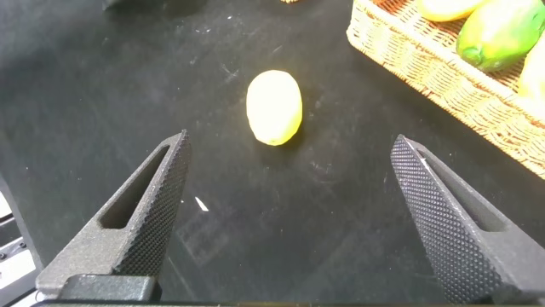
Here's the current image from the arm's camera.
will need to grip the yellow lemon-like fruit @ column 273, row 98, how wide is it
Roughly 6cm.

